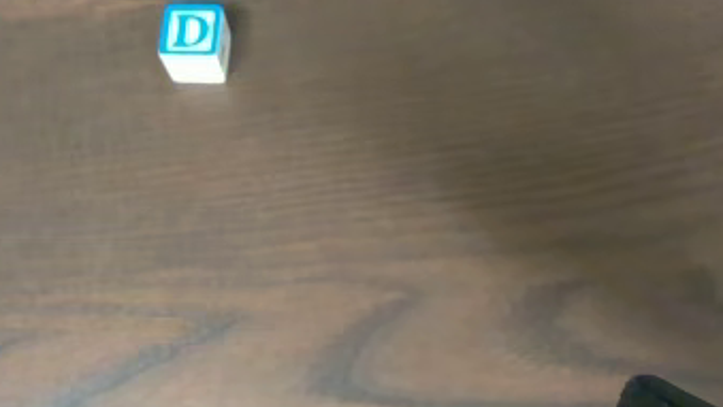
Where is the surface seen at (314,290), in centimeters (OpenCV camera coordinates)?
(-2.3, 4.2, 33.3)

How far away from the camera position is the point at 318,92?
1.187ft

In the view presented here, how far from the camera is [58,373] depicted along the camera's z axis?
0.318 metres

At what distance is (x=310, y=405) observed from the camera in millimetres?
318

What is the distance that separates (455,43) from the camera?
371 mm

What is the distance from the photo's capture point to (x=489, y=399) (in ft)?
1.054

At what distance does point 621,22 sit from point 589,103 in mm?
50

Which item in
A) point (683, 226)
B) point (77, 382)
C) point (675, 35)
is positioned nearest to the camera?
point (77, 382)

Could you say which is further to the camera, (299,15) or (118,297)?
(299,15)

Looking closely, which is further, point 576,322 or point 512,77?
point 512,77

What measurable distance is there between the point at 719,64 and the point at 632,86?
4.5cm

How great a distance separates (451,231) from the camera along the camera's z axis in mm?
342

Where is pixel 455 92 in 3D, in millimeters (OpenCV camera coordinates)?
(47, -57, 363)

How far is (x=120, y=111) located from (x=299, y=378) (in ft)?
0.550

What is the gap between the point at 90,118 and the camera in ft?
1.166

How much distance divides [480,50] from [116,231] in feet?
0.690

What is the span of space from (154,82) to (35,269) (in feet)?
0.382

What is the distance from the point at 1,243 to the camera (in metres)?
0.335

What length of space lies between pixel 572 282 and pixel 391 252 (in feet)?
0.275

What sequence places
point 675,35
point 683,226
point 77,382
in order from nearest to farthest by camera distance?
1. point 77,382
2. point 683,226
3. point 675,35

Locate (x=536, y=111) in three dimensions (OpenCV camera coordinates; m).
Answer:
(0.086, -0.046, 0.361)

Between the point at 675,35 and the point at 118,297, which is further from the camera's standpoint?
the point at 675,35

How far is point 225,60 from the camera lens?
35.7cm
